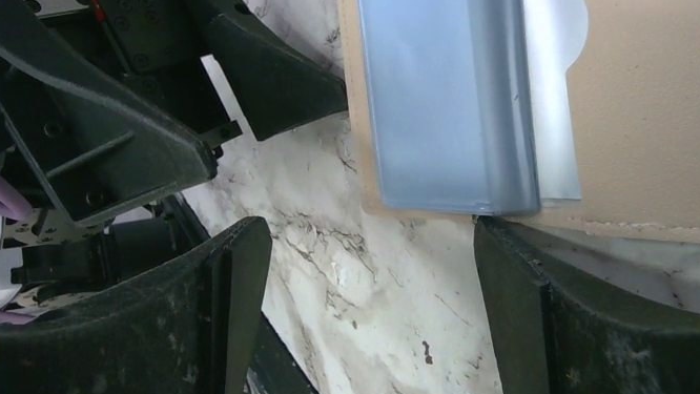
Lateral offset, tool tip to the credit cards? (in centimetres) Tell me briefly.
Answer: 2.5 centimetres to the right, roughly.
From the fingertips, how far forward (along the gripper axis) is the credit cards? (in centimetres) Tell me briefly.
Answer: The credit cards: 3.4 centimetres.
